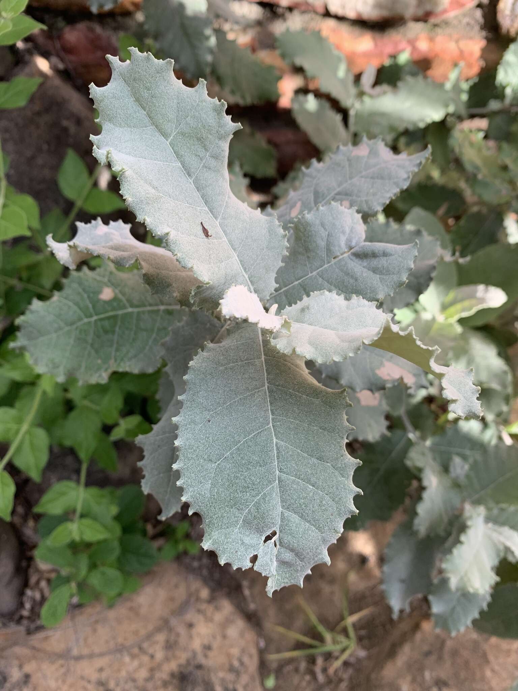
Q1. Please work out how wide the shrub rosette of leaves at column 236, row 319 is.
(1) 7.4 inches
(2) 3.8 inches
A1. 1

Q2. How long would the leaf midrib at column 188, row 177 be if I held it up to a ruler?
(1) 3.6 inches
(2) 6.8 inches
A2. 1

